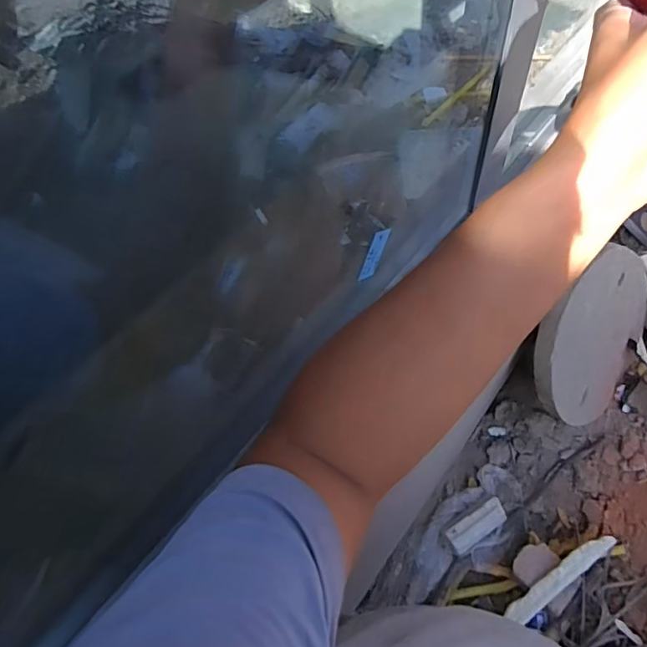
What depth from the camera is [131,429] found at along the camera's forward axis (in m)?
0.596

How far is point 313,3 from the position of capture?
242.6 cm

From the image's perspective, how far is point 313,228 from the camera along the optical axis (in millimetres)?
1774

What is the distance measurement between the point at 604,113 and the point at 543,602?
1.370 meters

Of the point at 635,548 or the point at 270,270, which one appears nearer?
the point at 635,548

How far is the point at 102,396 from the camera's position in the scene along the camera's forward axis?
2.049ft

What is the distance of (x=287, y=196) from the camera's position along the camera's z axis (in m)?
1.979

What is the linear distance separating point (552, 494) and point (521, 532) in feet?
0.446

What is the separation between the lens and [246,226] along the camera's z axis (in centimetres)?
197.3

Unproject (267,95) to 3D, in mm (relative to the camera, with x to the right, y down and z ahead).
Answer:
(-251, -1048, 2291)

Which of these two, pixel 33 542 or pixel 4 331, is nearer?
pixel 33 542

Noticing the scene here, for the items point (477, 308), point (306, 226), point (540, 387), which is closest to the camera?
point (477, 308)

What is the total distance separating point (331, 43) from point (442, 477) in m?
1.879

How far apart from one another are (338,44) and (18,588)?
7.341ft

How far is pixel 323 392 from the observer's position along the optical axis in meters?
0.309

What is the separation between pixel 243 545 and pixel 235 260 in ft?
5.724

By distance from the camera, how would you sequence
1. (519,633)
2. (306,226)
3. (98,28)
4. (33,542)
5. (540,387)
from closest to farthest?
1. (519,633)
2. (33,542)
3. (540,387)
4. (306,226)
5. (98,28)

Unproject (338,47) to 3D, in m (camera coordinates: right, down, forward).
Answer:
(0.069, -1.210, 2.135)

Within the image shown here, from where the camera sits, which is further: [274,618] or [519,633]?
[519,633]

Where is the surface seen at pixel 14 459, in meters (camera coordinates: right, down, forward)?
(-0.325, 0.140, 0.597)

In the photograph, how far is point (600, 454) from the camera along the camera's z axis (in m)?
1.412

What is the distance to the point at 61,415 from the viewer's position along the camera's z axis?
618 millimetres

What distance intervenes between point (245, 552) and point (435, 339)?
141mm
